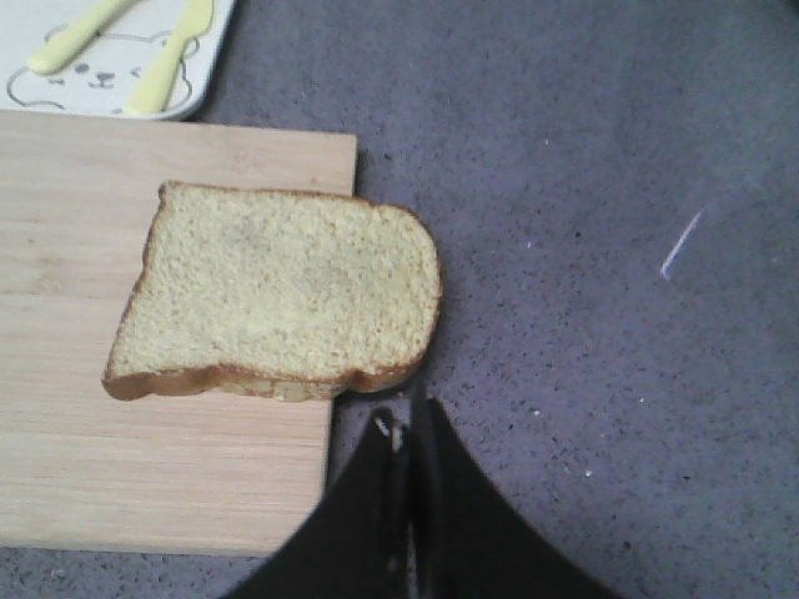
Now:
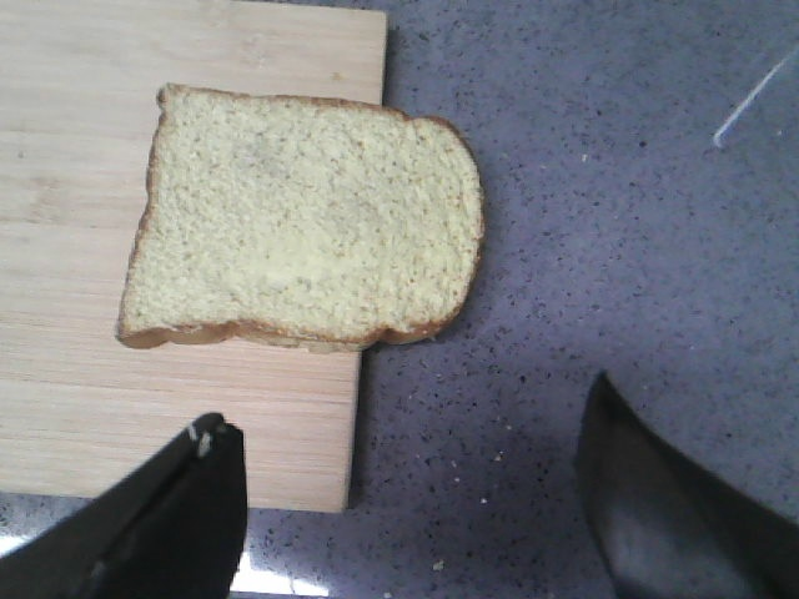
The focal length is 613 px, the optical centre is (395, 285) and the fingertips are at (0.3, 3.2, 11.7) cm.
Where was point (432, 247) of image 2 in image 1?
[397, 304]
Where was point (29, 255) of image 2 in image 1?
[27, 321]
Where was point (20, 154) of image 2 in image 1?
[31, 239]
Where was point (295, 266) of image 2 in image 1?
[273, 319]
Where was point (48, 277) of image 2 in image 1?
[42, 339]
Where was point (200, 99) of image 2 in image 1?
[195, 191]
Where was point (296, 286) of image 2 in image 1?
[273, 336]
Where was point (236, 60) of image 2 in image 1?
[228, 169]
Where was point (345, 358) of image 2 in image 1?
[317, 406]
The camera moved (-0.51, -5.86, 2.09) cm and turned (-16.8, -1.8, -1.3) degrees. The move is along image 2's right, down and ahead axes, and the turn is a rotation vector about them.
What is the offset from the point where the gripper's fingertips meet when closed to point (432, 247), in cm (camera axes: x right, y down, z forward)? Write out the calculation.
Match in image 1: (397, 304)
Lens distortion: small
Corrected for the turn = (397, 304) rotated by (16.8, 1.8, 1.3) degrees = (418, 121)
Parallax in y = 121 − 247 = -126 px
Pixels from centre = 121 − 285 = -164 px
Depth = (focal length × move down − pixels from centre × move ahead) ÷ parallax = (613 × (-5.86) − (-164) × 2.09) ÷ (-126) = (-3592.18 − (-342.76)) ÷ (-126) = -3249.42 ÷ (-126) = 25.8 cm
Right of the camera = (x − centre x) × depth ÷ focal length = (432 − 395) × 25.8 ÷ 613 = 1.6 cm
Down from the camera = (y − centre y) × depth ÷ focal length = (247 − 285) × 25.8 ÷ 613 = -1.6 cm
Offset = (right, down, depth) − fingertips = (1.6, -1.6, 25.8) − (0.3, 3.2, 11.7) = (1.3, -4.8, 14.1) cm
Would the fingertips close on that exact spot? no
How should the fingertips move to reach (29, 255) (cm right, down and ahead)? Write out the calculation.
Match in image 1: (27, 321)
Lens distortion: small
Corrected for the turn = (27, 321) rotated by (16.8, 1.8, 1.3) degrees = (44, 131)
Parallax in y = 131 − 255 = -124 px
Pixels from centre = 131 − 285 = -154 px
Depth = (focal length × move down − pixels from centre × move ahead) ÷ parallax = (613 × (-5.86) − (-154) × 2.09) ÷ (-124) = (-3592.18 − (-321.86)) ÷ (-124) = -3270.32 ÷ (-124) = 26.4 cm
Right of the camera ≈ -15.6 cm
Down from the camera ≈ -1.3 cm
Offset = (right, down, depth) − fingertips = (-15.6, -1.3, 26.4) − (0.3, 3.2, 11.7) = (-15.9, -4.5, 14.7) cm
Would the fingertips close on that exact spot? no
